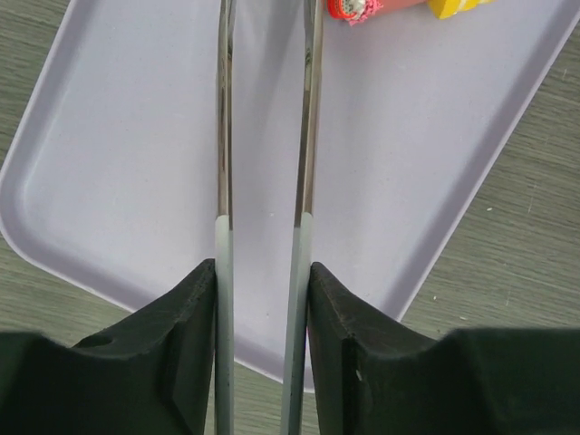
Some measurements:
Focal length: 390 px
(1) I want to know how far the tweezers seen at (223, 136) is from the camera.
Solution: About 205 mm.
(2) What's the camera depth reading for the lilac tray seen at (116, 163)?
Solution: About 204 mm.
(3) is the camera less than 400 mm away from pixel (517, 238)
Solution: Yes.
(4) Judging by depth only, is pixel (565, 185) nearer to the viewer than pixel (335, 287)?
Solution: No.
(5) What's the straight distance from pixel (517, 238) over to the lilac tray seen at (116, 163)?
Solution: About 225 mm.
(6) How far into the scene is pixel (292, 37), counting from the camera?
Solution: About 201 mm.
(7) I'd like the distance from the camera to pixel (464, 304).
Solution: About 230 mm.
